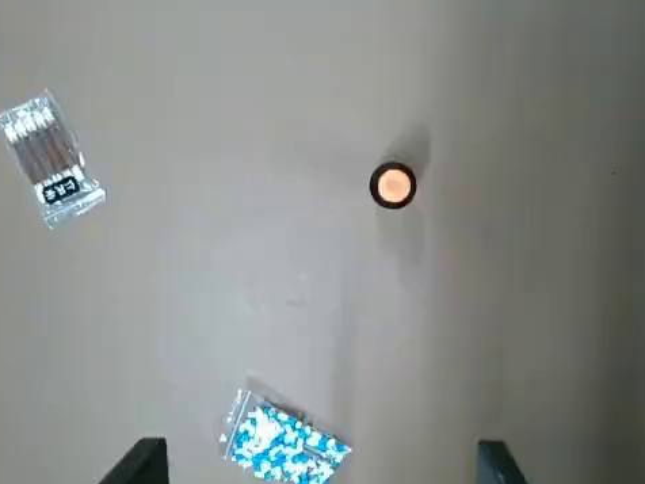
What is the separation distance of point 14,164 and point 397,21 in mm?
442

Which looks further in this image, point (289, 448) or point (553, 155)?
point (289, 448)

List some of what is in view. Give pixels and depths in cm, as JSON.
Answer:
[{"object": "blue blister pack", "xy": [285, 444], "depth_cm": 60.2}, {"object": "brown bottle", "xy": [392, 186], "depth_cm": 47.6}]

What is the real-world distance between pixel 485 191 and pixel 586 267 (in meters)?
0.139

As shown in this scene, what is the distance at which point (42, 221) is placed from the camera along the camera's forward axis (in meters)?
0.606

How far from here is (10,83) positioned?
1.945 ft

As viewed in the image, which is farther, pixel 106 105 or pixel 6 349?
pixel 6 349

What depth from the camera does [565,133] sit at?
54.5 cm

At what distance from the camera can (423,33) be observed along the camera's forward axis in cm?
54.8

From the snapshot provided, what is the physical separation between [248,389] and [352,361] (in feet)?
0.413

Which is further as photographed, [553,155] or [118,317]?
[118,317]

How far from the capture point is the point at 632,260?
1.807 feet

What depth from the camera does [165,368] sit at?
24.05 inches

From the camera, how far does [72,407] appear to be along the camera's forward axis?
2.055ft

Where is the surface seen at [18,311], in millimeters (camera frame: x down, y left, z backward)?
(81, 350, -620)

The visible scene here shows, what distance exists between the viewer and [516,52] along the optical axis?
1.776 feet

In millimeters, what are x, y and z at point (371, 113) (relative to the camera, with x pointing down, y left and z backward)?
(-134, -53, -561)

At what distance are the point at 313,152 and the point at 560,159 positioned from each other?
26.1 cm
